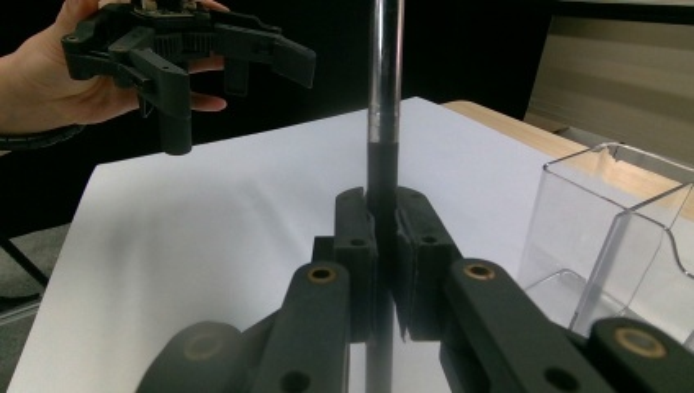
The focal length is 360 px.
quick check: the point at (112, 190) or the pen @ (382, 123) closer to cam? Answer in a sentence.
Of the point at (112, 190) and the pen @ (382, 123), nearest the camera position is the pen @ (382, 123).

Is the point at (473, 128) at less than 9.7 inches from the camera?
no

I want to know how far the point at (233, 82) is from the camera. Answer in inches. Answer in a sentence.
The camera sees the point at (233, 82) at a depth of 11.4 inches.

Report the depth value at the point at (77, 112). Answer in inches. Answer in a sentence.
The point at (77, 112) lies at roughly 10.7 inches from the camera.

Does the gap between the lens and the point at (85, 346) exceed 4 inches?
yes

